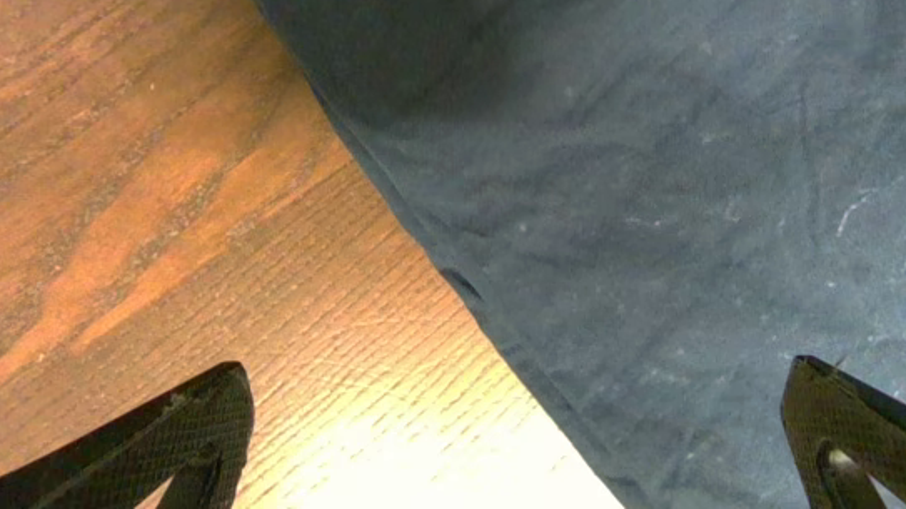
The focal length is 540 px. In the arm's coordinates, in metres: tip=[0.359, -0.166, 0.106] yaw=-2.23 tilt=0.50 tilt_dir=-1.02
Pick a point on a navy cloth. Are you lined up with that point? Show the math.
Navy cloth: pixel (734, 159)
Where the gripper would land: (457, 310)
Gap right in the image ≈ 0.107 m
Gap up in the image ≈ 0.059 m
Image right, in the arm's axes = (cos(yaw), sin(yaw)) = (cos(-2.23), sin(-2.23)) = (-0.612, -0.790)
Image up, in the arm's axes = (-sin(yaw), cos(yaw)) = (0.790, -0.612)
Move = gap right × image right + gap up × image up = 0.107 × (-0.612, -0.790) + 0.059 × (0.790, -0.612) = (-0.019, -0.121) m
Goal = tip + move = (0.359, -0.166) + (-0.019, -0.121) = (0.340, -0.287) m
Length of the move = √((-0.019)² + (-0.121)²) = 0.122 m
Lined up (within 0.02 m)? 0.122 ≥ 0.02, so no
